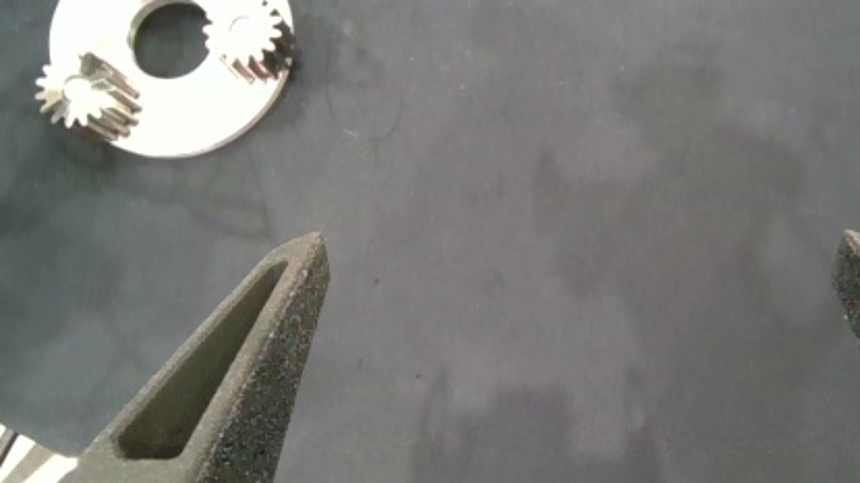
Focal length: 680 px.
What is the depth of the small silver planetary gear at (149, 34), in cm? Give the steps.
Real span ≈ 14.0 cm
Endpoints: (58, 8), (289, 74)
Span in the image = √((289 − 58)² + (74 − 8)²) = 240 px
Depth = focal length × real span / span in the image = 680 × 14.0 / 240 = 39.7 cm
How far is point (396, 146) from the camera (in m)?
0.380
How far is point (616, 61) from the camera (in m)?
0.386
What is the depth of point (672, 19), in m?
0.388
